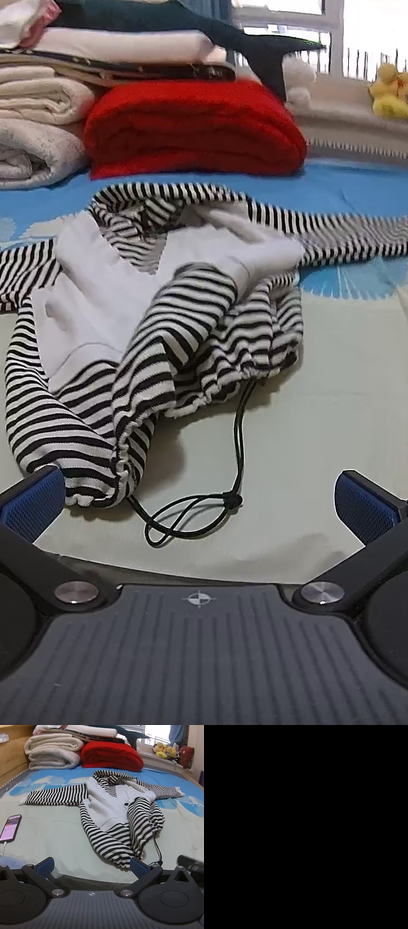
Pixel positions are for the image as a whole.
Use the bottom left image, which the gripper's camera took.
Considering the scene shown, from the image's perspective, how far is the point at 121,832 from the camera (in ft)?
1.208

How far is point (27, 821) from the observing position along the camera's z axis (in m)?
0.433

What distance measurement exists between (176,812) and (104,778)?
0.460 metres

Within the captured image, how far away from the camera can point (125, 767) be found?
3.297ft

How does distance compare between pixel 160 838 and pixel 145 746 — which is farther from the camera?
pixel 145 746

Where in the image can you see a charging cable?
(5, 844)

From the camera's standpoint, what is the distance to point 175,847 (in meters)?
0.381

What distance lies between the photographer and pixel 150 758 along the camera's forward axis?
4.302ft

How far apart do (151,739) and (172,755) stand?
0.857 m

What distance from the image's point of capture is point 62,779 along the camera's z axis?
79.3 centimetres

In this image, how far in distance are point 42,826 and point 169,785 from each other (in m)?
0.999

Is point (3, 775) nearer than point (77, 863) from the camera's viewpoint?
No

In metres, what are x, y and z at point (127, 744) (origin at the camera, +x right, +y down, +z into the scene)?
(0.271, -0.851, 0.971)

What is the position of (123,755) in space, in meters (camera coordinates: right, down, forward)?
(0.206, -0.645, 0.908)

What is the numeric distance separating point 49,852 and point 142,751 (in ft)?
5.833

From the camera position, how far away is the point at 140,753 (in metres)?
1.284

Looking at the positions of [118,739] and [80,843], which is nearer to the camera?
[80,843]

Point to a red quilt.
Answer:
(110, 756)

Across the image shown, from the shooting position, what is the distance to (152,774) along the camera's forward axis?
1034 mm
